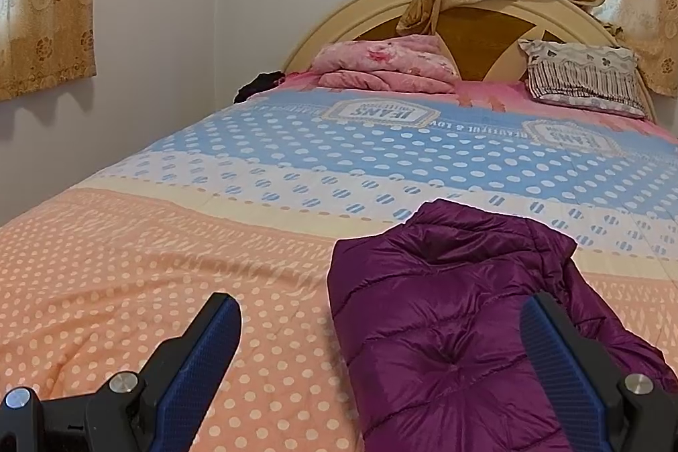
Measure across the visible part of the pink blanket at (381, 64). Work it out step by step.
Actual size ~ 57.3 cm
Opposite edges: (312, 64), (455, 64)
Size in the image = 455 - 312 = 143 px
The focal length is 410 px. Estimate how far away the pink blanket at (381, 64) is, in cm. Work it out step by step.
Distance = focal length * actual size / size in the image = 410 * 57.3 / 143 = 164.3 cm
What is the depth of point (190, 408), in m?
0.072
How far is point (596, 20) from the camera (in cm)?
167.1
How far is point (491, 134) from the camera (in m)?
1.065
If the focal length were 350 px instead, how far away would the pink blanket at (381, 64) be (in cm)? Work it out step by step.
Distance = focal length * actual size / size in the image = 350 * 57.3 / 143 = 140.2 cm
